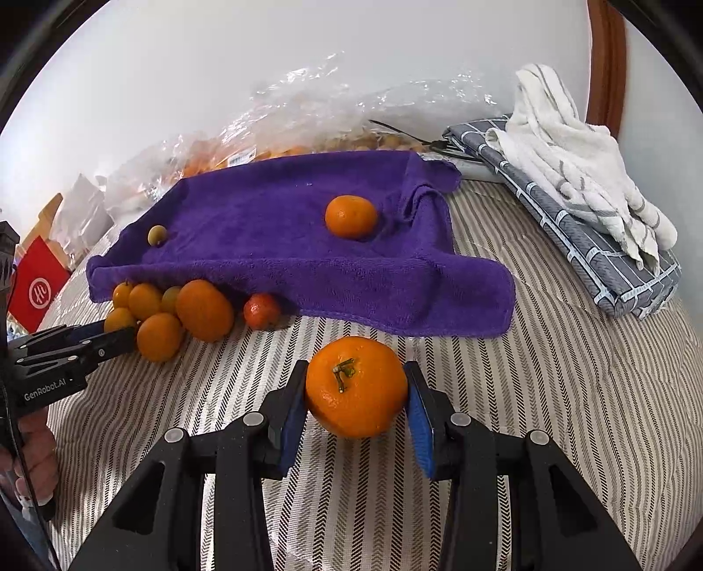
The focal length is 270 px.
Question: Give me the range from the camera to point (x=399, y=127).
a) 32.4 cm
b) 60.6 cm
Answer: a

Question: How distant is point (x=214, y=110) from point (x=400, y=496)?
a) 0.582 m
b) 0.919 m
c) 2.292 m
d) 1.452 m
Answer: a

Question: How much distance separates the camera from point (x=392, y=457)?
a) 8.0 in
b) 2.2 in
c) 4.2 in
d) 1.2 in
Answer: c

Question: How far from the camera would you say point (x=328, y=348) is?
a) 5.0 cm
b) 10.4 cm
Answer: b

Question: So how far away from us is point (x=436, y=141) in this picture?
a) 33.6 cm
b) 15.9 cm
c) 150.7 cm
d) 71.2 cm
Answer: a

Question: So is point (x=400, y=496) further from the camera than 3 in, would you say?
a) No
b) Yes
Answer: b

